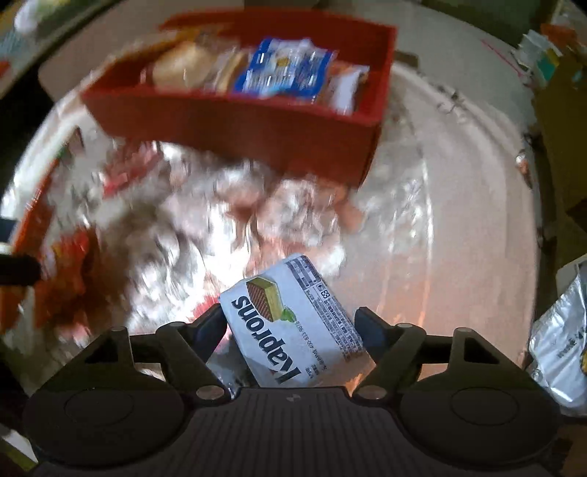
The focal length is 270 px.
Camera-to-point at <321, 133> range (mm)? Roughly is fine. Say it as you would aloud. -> One hundred sixty-two millimetres
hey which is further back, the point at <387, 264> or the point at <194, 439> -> The point at <387, 264>
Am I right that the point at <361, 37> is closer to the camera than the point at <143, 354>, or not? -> No
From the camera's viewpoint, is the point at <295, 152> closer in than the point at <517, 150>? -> Yes
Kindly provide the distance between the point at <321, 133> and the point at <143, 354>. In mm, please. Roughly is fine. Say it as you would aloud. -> One hundred fifty-four millimetres
